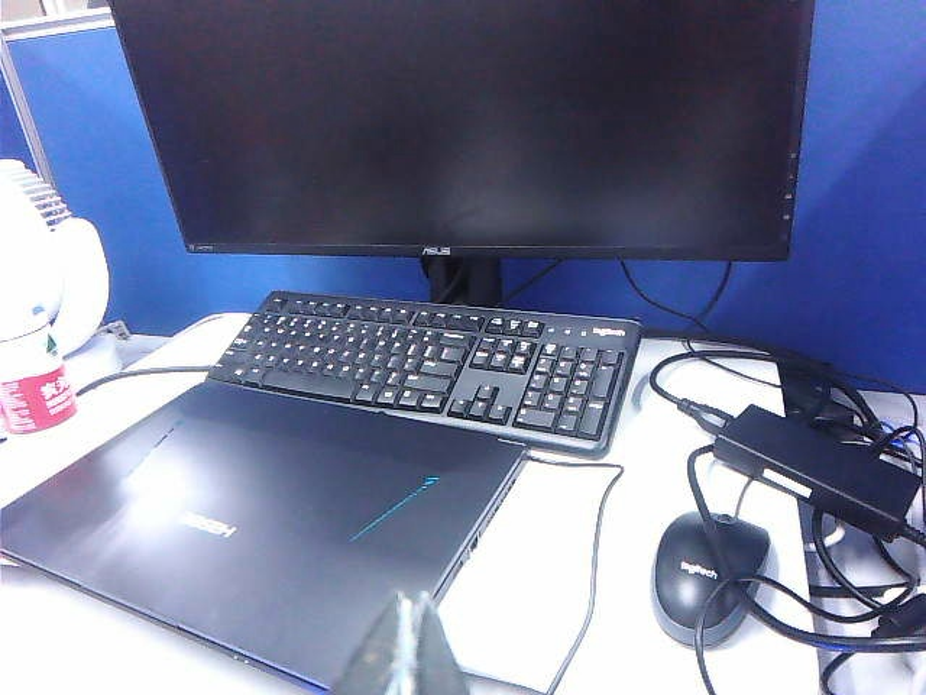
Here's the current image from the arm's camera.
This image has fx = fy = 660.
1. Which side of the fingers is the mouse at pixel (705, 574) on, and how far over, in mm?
right by 138 millimeters
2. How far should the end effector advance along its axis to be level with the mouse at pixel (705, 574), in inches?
7.6 inches
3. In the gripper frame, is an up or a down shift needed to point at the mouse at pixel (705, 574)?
down
